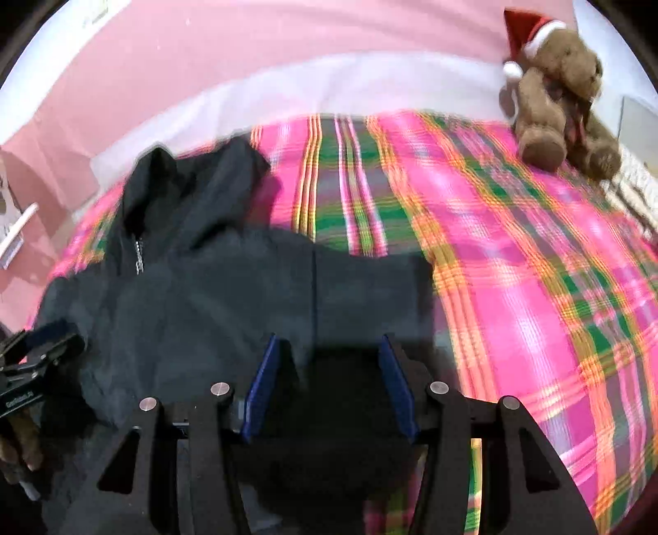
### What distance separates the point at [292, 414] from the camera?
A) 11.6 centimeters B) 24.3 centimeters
A

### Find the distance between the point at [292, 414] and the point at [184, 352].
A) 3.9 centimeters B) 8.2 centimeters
B

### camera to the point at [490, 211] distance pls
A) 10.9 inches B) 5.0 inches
A

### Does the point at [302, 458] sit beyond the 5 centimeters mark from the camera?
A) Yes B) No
A

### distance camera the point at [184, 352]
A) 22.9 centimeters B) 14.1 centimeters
B

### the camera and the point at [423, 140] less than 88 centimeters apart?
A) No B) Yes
B

